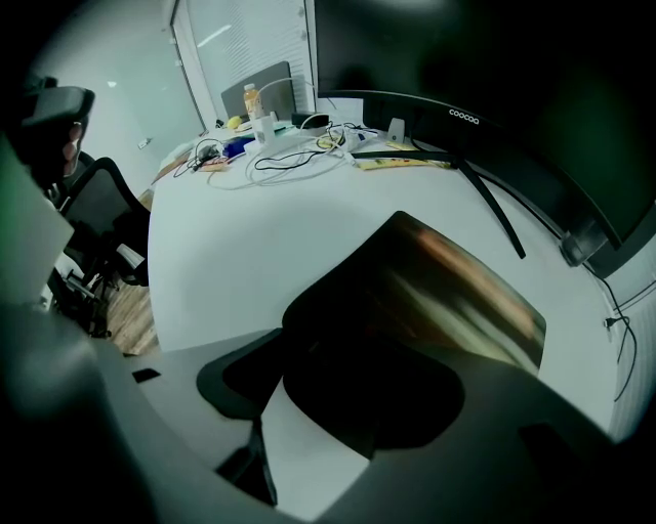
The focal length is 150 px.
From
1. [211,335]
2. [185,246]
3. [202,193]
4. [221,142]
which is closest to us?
[211,335]

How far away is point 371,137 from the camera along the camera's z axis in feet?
0.983

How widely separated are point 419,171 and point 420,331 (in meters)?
0.257

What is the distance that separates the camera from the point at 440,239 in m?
0.146

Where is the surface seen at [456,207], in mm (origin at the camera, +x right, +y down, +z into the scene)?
(178, -74, 175)

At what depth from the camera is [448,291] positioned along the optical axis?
0.116m

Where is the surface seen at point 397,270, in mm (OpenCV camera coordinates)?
(61, 10, 132)

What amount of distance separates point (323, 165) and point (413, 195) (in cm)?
16.1

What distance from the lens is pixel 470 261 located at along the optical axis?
129 millimetres

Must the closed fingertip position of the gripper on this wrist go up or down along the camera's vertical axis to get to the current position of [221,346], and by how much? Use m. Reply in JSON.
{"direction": "down", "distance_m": 0.027}

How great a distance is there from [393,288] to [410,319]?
0.096ft

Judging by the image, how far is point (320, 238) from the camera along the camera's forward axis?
6.33 inches

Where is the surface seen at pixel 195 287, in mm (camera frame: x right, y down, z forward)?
(-150, 31, 141)

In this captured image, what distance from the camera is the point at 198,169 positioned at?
0.342 m

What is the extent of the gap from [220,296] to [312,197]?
6.40 inches

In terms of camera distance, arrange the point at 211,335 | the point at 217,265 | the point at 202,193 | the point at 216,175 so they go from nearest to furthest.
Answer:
the point at 211,335 < the point at 217,265 < the point at 202,193 < the point at 216,175

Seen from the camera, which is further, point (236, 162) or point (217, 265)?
point (236, 162)

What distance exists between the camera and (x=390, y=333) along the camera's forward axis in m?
0.105

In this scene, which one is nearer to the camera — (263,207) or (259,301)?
(259,301)

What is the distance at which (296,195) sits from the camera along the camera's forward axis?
0.206 metres

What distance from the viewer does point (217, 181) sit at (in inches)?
10.61

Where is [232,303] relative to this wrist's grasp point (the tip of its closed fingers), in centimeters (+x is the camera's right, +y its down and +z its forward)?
(-8.4, -1.2, 2.3)

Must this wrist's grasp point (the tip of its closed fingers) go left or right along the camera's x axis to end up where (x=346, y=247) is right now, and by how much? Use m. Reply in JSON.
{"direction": "right", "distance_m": 0.024}

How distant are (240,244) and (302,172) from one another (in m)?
0.161

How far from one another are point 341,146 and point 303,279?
0.284 meters

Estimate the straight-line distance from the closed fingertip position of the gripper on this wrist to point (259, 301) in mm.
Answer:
61

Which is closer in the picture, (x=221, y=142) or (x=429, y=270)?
(x=429, y=270)
